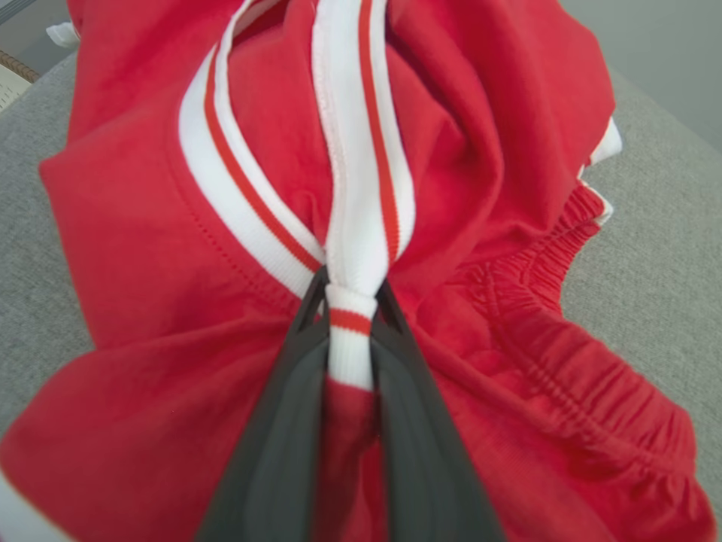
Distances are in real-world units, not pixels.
### Could you work out the distance between the spot at x=682, y=329 and the spot at x=673, y=244? Tell me briefly.
About 4.0 centimetres, straight-line.

### What's the camera's distance to the spot at x=673, y=216? Answer in a sentence.
It's about 17.6 centimetres away.

### Please identify which of the spot at x=665, y=363 and the spot at x=720, y=265 is nearest the camera. Answer in a sentence.
The spot at x=665, y=363 is closest.

### How far away from the viewer does the spot at x=648, y=315 sit? Tell me briefly.
About 15.4 centimetres.

